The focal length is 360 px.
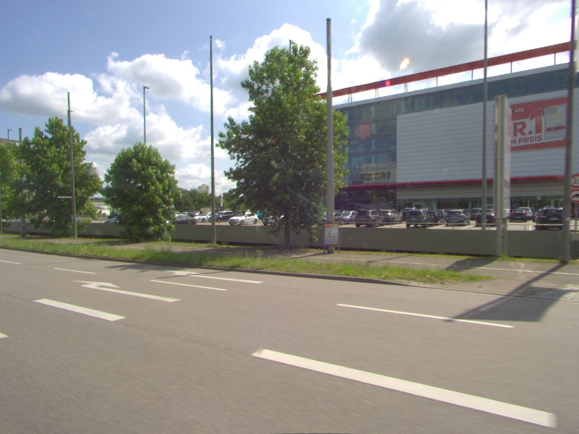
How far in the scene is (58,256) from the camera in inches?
739

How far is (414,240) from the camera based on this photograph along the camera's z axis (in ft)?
66.5

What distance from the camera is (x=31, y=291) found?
347 inches

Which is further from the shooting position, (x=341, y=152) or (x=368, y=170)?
(x=368, y=170)

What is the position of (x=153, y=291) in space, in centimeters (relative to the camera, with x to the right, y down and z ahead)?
(-323, 171, 866)

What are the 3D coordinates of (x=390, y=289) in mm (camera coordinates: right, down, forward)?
(2459, 1705, 8466)

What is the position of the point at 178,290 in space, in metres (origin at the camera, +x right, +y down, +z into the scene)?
(-2.62, 1.70, 8.64)

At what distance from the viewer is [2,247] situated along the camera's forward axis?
24.8 metres

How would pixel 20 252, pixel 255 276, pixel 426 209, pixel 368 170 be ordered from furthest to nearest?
1. pixel 368 170
2. pixel 426 209
3. pixel 20 252
4. pixel 255 276

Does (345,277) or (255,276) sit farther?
(255,276)

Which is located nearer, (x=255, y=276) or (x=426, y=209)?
(x=255, y=276)

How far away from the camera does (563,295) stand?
747cm

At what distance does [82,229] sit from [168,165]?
1444cm

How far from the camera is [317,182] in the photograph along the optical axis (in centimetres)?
1745

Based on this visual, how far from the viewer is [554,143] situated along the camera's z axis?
189 feet

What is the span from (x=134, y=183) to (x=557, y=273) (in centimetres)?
2432

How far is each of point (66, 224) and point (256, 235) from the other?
1879cm

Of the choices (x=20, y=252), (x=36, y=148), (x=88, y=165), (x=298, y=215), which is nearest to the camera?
(x=298, y=215)

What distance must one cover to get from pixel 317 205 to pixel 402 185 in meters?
52.1

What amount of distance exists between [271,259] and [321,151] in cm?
612

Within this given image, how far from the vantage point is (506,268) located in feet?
35.3

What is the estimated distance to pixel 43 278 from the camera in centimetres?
1100

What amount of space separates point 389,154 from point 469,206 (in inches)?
759
